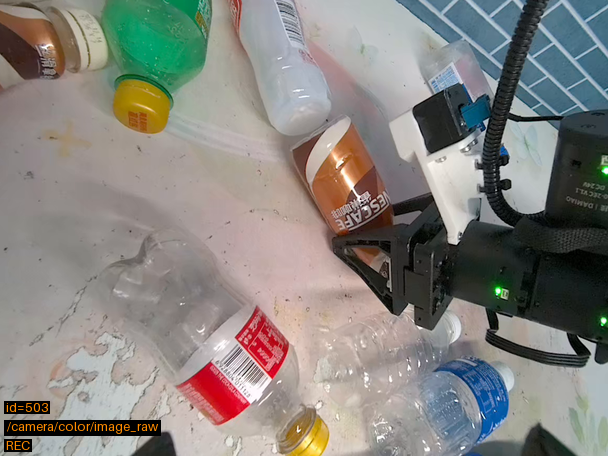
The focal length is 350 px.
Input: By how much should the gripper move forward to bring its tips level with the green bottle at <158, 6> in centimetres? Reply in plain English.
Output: That'd be 19 cm.
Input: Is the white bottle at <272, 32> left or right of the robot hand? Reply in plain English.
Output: Left for the white bottle at <272, 32>.
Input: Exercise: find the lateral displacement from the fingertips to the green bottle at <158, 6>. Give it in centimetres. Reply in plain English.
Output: 11 cm left.
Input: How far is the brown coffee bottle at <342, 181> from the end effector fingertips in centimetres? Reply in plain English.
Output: Around 20 cm, I'd say.
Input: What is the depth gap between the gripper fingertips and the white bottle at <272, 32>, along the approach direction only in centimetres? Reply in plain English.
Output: About 26 cm.
